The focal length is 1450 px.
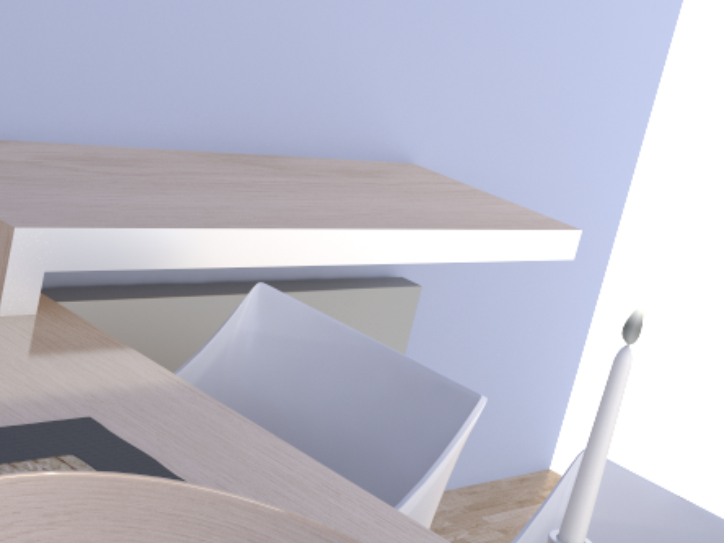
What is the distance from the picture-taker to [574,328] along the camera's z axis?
3815mm

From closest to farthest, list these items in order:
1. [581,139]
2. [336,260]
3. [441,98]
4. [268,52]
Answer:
1. [336,260]
2. [268,52]
3. [441,98]
4. [581,139]

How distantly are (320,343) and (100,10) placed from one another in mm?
748

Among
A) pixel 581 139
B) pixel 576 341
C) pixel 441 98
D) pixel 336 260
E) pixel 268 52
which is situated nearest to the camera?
pixel 336 260

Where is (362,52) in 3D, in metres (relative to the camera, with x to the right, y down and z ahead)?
(0.00, -0.44, 2.89)

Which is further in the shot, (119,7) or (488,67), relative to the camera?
(488,67)

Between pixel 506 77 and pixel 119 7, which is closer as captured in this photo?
pixel 119 7

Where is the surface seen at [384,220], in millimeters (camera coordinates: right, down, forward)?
(38, -86, 2463)

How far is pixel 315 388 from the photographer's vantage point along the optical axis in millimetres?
2047

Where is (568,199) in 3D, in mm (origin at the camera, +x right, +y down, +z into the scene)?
(514, -179, 3590)

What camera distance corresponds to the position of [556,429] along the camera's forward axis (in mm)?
3923

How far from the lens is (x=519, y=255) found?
270cm

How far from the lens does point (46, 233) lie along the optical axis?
191cm

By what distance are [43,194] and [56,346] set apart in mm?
318

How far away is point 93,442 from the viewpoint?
5.14 feet

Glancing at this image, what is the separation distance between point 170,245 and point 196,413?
0.41 meters

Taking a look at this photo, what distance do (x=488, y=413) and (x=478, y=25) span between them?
104 centimetres

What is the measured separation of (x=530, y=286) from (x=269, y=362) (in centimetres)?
162

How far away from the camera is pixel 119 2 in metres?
2.44

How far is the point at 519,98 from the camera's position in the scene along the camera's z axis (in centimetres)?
331

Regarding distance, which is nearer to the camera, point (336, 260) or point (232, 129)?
point (336, 260)

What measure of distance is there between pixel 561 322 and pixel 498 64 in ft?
2.74

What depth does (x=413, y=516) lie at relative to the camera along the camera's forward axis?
1.78 meters
